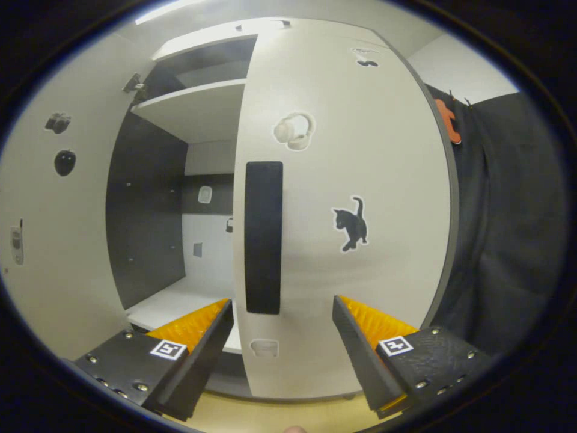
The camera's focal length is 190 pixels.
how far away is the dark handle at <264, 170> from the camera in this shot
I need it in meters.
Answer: 0.136 meters
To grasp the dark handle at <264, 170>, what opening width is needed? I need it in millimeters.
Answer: 26 millimeters
